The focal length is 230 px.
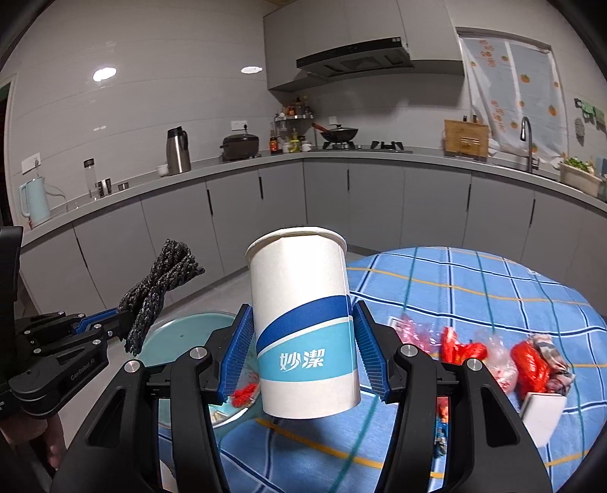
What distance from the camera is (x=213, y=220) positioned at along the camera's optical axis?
1.30 m

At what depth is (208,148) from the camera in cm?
168.7

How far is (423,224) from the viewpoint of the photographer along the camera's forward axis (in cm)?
131.7

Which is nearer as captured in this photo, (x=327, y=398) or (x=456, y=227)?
(x=327, y=398)

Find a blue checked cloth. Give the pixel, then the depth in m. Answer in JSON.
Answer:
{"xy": [474, 288], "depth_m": 0.335}

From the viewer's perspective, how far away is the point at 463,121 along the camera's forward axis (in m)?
1.18

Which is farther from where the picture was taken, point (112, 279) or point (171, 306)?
point (171, 306)

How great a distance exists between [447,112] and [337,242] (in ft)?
6.39

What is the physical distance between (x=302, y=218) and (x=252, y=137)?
2.514 ft

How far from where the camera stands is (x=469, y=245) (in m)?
1.15

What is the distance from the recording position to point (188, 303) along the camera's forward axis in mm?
1300

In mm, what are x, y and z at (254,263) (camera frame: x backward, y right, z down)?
(-116, -23, 7)

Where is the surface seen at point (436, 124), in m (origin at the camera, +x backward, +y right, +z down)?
(-1.420, 1.064, -0.977)

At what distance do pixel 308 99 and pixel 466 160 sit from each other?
67.11 inches

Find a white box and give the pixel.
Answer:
(542, 413)

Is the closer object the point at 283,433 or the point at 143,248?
the point at 283,433

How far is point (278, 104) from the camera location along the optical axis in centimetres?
206.5

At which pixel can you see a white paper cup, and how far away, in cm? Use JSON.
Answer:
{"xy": [303, 322], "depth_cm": 9.3}

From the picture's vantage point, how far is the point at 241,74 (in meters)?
1.65

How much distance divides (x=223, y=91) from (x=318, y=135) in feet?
3.39
